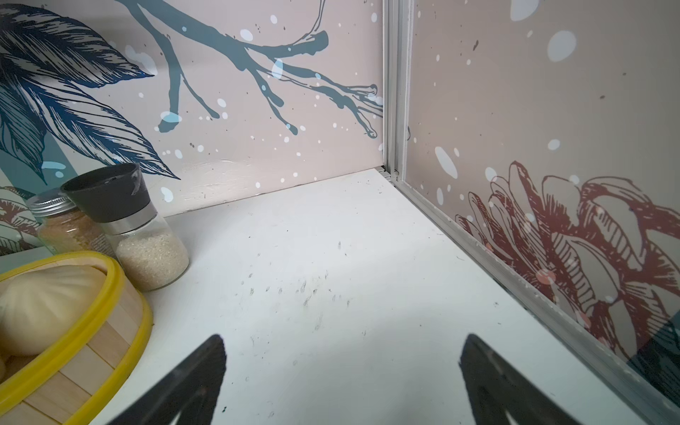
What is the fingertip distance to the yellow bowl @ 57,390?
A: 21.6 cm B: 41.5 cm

A

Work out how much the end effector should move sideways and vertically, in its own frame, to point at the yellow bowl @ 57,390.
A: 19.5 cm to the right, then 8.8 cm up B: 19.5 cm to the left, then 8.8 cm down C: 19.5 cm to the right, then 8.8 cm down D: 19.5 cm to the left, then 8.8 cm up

B

